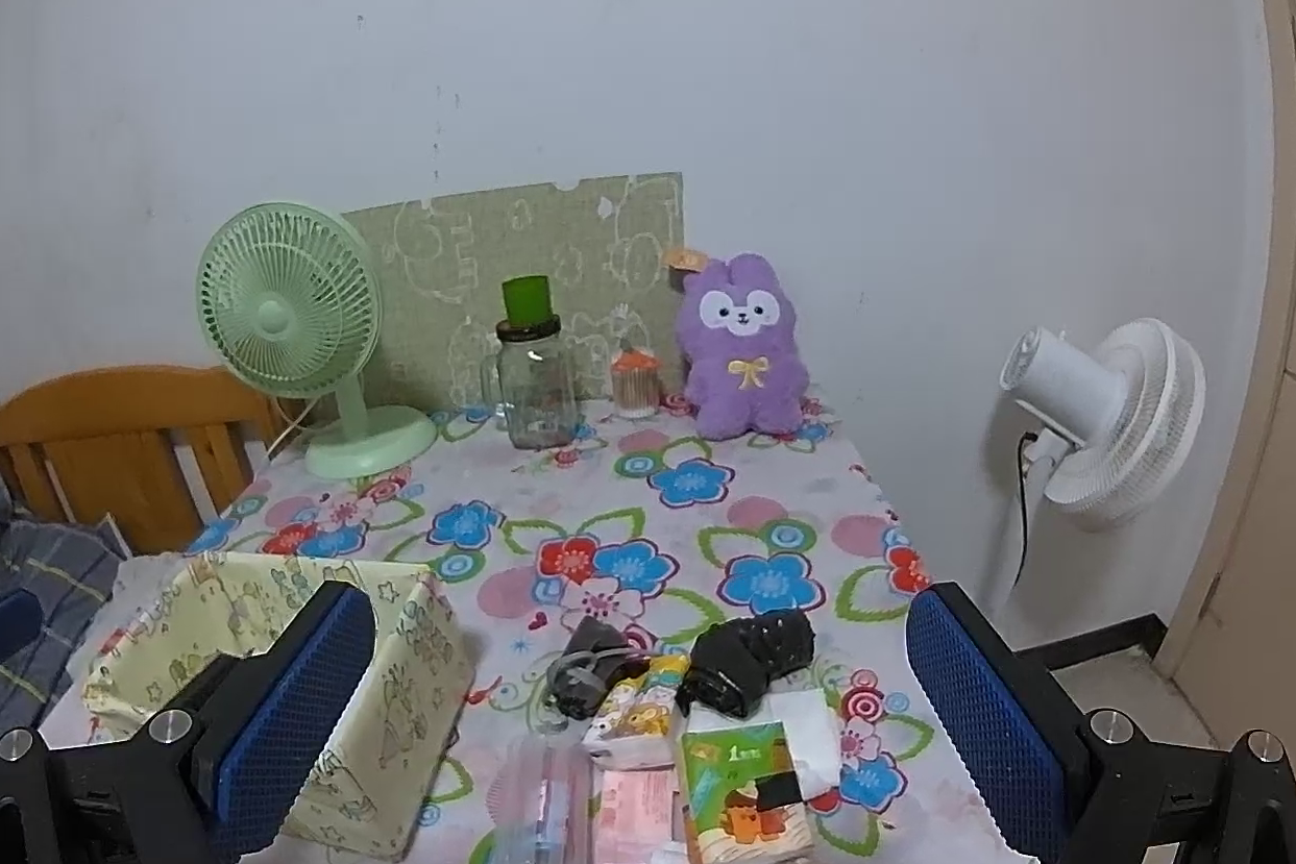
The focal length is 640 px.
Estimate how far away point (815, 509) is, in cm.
55.6
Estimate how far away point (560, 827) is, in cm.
27.0
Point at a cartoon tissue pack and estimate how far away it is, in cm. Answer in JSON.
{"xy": [744, 791], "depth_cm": 25.6}
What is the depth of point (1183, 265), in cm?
75.0
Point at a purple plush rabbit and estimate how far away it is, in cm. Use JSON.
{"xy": [741, 347], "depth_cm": 69.1}
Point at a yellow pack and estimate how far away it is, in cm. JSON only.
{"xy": [635, 712], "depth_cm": 32.0}
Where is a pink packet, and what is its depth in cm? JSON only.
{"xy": [635, 812], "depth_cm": 28.6}
